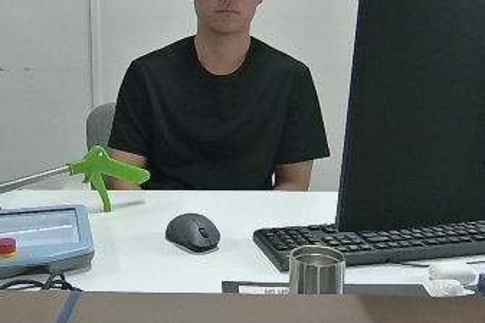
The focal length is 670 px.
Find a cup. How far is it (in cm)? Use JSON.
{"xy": [315, 266], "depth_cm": 68.1}
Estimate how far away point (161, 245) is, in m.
1.06
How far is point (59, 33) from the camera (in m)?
2.53
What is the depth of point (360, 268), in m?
0.97
